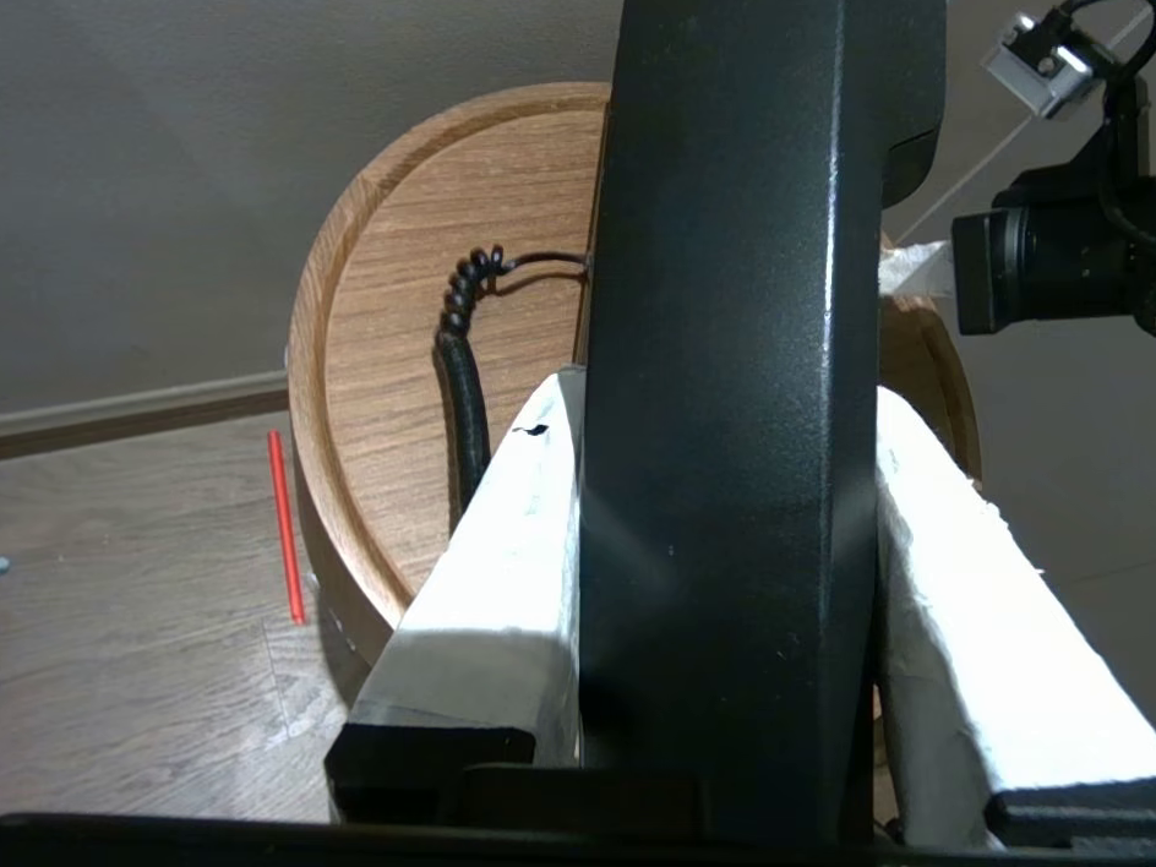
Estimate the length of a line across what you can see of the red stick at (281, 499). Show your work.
Real size ≈ 24.5 cm
Endpoints: (272, 430), (298, 624)
Apparent size = √((298 - 272)² + (624 - 430)²) = 196 px
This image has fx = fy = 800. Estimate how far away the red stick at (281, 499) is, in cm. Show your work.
Distance = focal length · real size / apparent size = 800 · 24.5 / 196 = 100.0 cm
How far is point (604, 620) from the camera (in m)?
0.09
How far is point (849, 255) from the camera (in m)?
0.09
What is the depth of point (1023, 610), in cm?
7.6
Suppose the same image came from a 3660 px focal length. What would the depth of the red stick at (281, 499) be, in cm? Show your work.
Distance = focal length · real size / apparent size = 3660 · 24.5 / 196 = 457.5 cm
